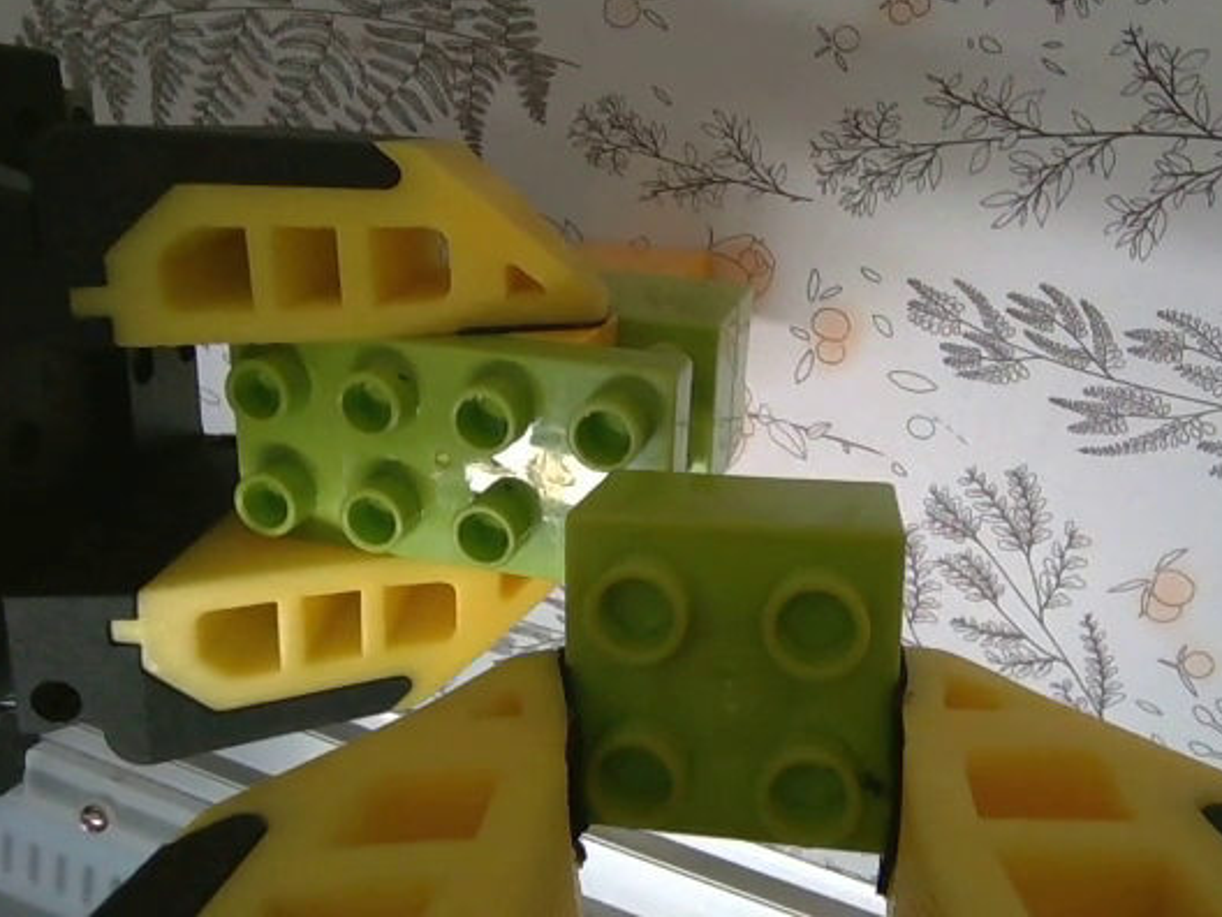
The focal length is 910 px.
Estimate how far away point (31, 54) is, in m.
0.125
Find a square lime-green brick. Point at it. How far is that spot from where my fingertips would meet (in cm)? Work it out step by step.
Where the fingertips would meet: at (731, 705), depth ~ 9.3 cm
Square lime-green brick: at (737, 603), depth ~ 8.1 cm
Ahead = object depth - fingertip depth = 8.1 - 9.3 = -1.2 cm
Right of the fingertips ~ 0.0 cm
Down from the fingertips ~ -1.4 cm
Total distance = sqrt(ahead**2 + right**2 + down**2) = sqrt((-1.2)**2 + 0.0**2 + (-1.4)**2) = 1.8 cm
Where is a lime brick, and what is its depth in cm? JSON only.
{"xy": [690, 316], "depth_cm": 14.6}
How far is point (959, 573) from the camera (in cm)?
22.0
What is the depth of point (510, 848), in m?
0.062
